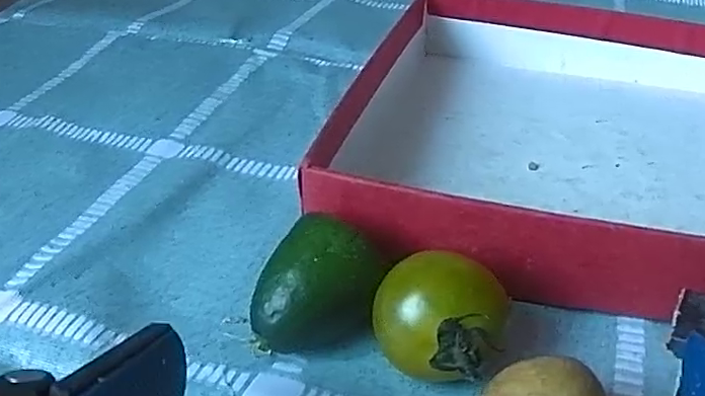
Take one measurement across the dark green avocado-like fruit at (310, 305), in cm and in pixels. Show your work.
Actual size ~ 3.7 cm
Edge pixels: (288, 350), (351, 224)
Size in the image = sqrt((351 - 288)**2 + (350 - 224)**2) = 141 px
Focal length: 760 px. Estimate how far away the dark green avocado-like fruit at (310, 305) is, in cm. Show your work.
Depth = focal length * actual size / size in the image = 760 * 3.7 / 141 = 19.9 cm
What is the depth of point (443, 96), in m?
0.335
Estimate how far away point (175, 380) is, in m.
0.123
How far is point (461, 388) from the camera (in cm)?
18.5
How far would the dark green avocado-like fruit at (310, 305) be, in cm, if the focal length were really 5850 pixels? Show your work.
Depth = focal length * actual size / size in the image = 5850 * 3.7 / 141 = 153.5 cm
